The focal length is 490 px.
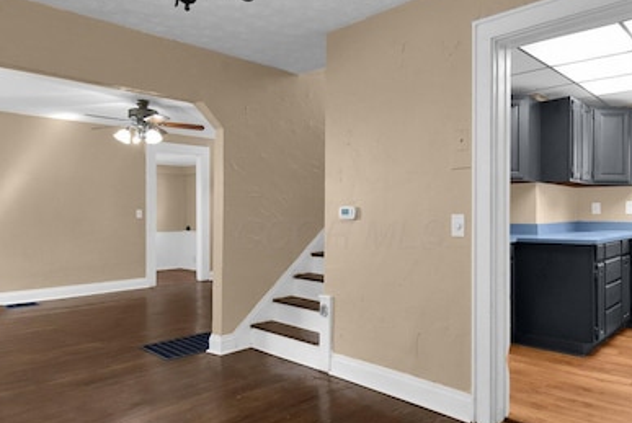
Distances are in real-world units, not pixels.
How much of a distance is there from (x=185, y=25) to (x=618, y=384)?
379 cm

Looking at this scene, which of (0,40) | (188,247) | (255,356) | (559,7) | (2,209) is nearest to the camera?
(559,7)

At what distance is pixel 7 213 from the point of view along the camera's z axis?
20.6ft

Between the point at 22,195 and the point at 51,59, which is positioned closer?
the point at 51,59

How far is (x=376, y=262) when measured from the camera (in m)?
3.21

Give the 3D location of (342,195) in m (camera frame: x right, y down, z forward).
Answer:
(0.19, -0.11, 3.47)

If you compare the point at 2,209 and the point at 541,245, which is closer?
the point at 541,245

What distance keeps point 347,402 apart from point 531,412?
42.5 inches

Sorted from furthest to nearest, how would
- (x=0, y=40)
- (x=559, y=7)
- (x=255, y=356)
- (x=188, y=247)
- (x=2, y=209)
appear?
(x=188, y=247)
(x=2, y=209)
(x=255, y=356)
(x=0, y=40)
(x=559, y=7)

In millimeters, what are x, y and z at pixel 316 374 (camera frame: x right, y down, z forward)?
(7, 1180, 3478)

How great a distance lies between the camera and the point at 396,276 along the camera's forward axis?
10.1ft

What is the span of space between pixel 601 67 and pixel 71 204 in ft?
20.9

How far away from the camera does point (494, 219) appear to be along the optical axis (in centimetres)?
260

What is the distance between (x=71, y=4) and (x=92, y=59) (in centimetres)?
35

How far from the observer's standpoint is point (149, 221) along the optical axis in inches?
293

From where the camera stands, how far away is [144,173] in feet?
24.5

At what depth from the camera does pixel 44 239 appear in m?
6.54

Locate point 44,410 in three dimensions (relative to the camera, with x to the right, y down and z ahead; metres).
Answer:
(-1.58, 1.17, 2.91)

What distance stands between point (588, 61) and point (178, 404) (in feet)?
12.3

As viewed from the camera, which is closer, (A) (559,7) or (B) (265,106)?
(A) (559,7)

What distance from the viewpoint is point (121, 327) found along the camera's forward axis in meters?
4.95

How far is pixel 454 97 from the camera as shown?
9.11ft

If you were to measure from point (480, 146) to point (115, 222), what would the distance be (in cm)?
591
